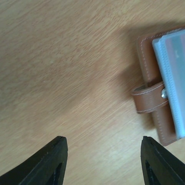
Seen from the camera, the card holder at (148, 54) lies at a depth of 12.3 cm.
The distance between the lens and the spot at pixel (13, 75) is 13.6 cm.
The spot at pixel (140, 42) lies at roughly 12.1 cm from the camera.
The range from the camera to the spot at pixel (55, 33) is 13.3 cm.
